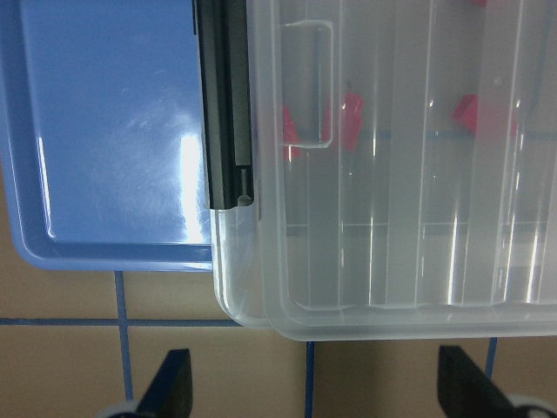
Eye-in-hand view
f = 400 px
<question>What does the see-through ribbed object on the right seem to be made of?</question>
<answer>It seems to be made of clear plastic.</answer>
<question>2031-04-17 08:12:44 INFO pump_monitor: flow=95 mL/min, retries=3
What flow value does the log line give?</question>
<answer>95 mL/min</answer>
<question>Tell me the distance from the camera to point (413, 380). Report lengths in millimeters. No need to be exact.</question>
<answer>approx. 529 millimeters</answer>
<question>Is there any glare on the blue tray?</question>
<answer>Yes, a bright reflection.</answer>
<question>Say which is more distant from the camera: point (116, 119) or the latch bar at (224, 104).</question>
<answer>point (116, 119)</answer>
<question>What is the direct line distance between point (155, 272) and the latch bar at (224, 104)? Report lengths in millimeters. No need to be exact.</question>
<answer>approx. 284 millimeters</answer>
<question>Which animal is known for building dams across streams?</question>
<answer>The beaver</answer>
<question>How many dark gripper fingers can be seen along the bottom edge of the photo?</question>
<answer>There are two dark gripper fingers.</answer>
